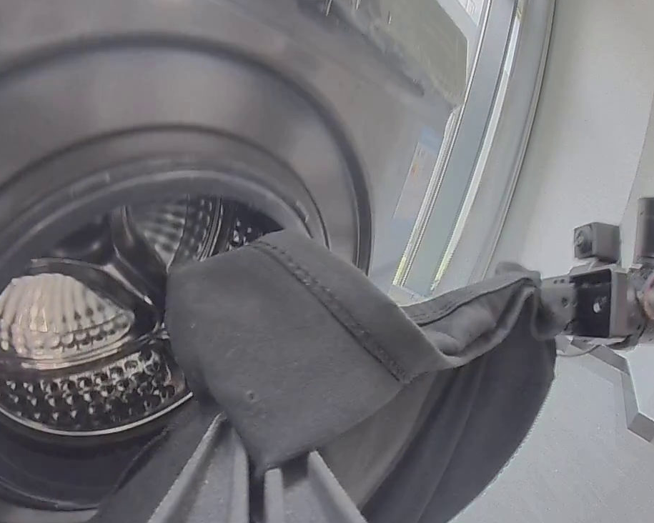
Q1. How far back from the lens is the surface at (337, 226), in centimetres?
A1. 35 centimetres.

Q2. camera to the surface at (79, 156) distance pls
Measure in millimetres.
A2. It's about 155 millimetres away.

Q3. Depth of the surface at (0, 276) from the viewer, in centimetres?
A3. Roughly 14 centimetres from the viewpoint.

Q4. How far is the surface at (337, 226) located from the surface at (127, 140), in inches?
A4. It comes to 8 inches.

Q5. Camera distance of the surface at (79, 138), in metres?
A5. That's 0.15 metres.

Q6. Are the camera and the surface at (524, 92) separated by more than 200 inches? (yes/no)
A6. no

